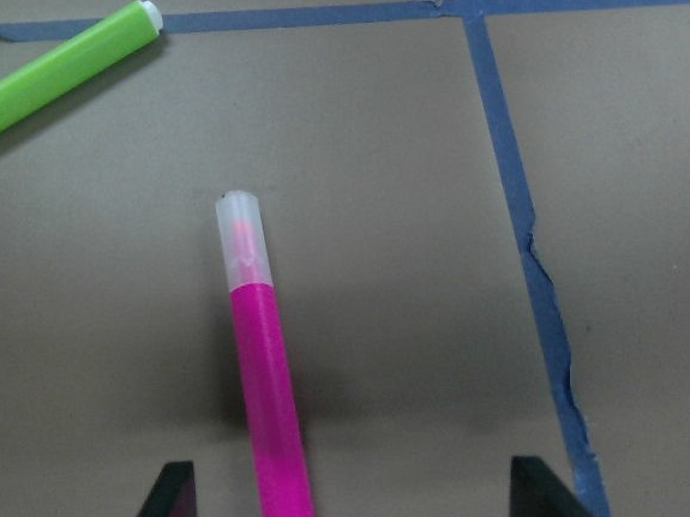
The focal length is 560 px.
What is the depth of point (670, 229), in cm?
21.0
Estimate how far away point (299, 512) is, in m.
0.17
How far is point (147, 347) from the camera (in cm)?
19.1
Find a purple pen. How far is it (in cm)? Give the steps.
Pixel: (273, 420)
Edges: (243, 383), (288, 375)
Apparent span = sqrt((288 - 243)**2 + (383 - 375)**2) = 46 px
Real span ~ 1.5 cm
Depth = focal length * real span / apparent span = 560 * 1.5 / 46 = 18.3 cm
